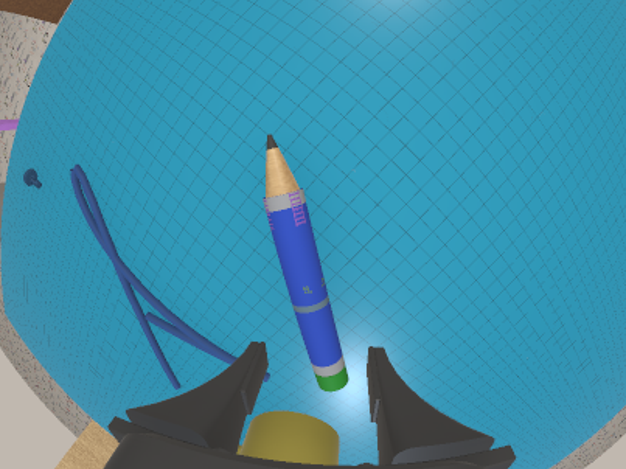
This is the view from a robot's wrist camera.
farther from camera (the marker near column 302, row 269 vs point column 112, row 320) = point column 112, row 320
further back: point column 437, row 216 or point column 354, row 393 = point column 354, row 393
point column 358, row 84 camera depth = 11.7 centimeters
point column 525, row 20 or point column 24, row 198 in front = point column 525, row 20
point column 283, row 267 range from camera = 12.8 centimeters
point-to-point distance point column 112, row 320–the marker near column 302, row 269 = 17.6 centimeters
